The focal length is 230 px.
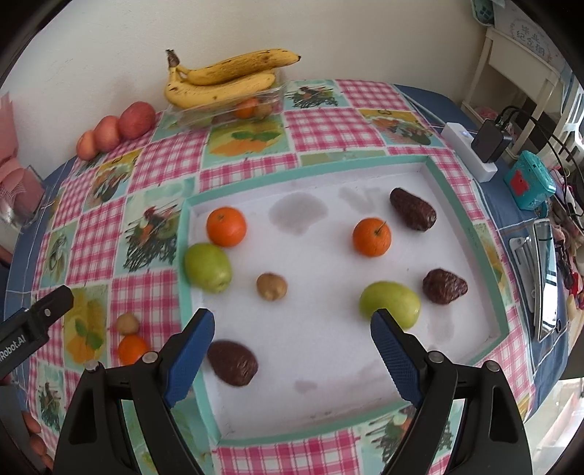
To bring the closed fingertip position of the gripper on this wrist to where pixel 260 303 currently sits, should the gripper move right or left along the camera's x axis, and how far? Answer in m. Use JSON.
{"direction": "left", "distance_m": 0.027}

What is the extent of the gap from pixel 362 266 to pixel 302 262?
55mm

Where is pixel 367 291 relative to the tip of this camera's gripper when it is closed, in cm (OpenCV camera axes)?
(5.8, -0.6, 3.4)

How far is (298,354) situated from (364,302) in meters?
0.068

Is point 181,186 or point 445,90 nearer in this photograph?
point 181,186

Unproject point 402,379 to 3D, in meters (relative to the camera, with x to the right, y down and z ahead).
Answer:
(0.044, 0.050, 0.070)

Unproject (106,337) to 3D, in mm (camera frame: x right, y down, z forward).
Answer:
(-210, 98, 176)

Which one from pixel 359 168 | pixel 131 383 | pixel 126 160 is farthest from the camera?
pixel 126 160

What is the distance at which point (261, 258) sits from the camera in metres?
0.205

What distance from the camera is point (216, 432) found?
127 millimetres

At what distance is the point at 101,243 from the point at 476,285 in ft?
1.527

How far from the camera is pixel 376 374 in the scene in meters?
0.159

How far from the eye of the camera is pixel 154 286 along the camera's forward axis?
200mm

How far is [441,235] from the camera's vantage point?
0.207m

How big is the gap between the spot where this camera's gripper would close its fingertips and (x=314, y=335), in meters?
0.060

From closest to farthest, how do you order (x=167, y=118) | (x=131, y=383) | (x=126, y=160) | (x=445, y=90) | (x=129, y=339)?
(x=131, y=383) < (x=129, y=339) < (x=126, y=160) < (x=167, y=118) < (x=445, y=90)

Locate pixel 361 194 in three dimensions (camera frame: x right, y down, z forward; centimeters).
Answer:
(7.6, -6.1, 23.0)

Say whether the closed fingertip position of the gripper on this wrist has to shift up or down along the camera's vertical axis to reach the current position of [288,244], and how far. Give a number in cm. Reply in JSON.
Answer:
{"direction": "up", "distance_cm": 4.3}

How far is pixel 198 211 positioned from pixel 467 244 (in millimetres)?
296

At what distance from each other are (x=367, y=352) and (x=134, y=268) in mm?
254

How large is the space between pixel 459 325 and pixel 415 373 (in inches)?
6.55

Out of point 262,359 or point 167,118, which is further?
point 167,118

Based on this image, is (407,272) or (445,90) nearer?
(407,272)

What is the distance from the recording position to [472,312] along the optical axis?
0.171 metres

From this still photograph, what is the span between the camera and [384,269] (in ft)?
0.641

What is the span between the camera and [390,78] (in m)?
0.357

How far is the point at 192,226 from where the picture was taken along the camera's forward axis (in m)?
0.214
